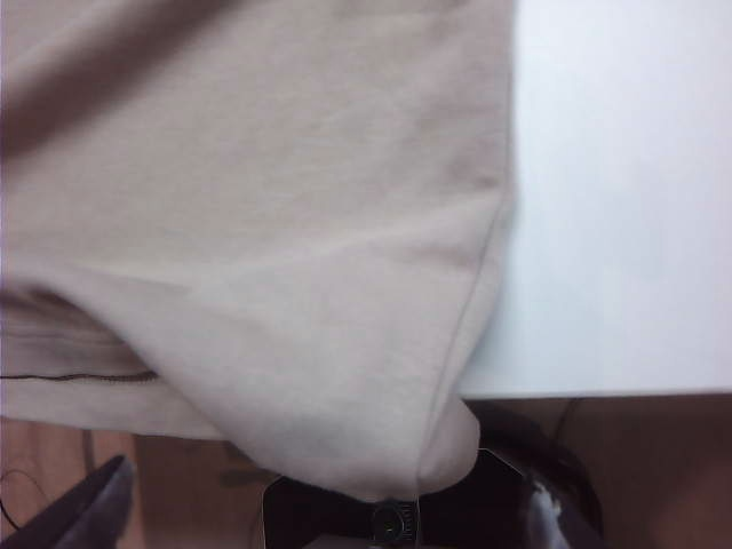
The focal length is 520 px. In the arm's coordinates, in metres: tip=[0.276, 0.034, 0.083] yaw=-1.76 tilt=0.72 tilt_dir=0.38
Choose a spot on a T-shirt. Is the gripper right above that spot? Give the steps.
T-shirt: pixel (287, 253)
Where the gripper would land: (353, 457)
Error right in the picture ≈ -0.043 m
Error up in the picture ≈ 0.046 m
Picture right, in the arm's axes = (cos(yaw), sin(yaw)) = (cos(-1.76), sin(-1.76)) = (-0.188, -0.982)
Picture up, in the arm's axes = (-sin(yaw), cos(yaw)) = (0.982, -0.188)
Move = error right × picture right + error up × picture up = -0.043 × (-0.188, -0.982) + 0.046 × (0.982, -0.188) = (0.053, 0.034) m
Target = tip + move = (0.276, 0.034) + (0.053, 0.034) = (0.329, 0.068) m
Length of the move = √(0.053² + 0.034²) = 0.063 m
Lined up (within 0.02 m)? 0.063 ≥ 0.02, so no
